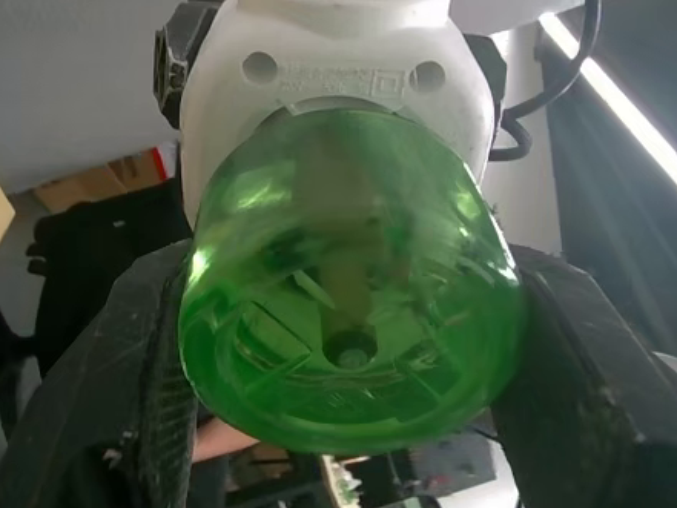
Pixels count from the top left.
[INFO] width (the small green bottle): 1.5 inches
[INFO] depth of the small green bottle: 2.8 inches
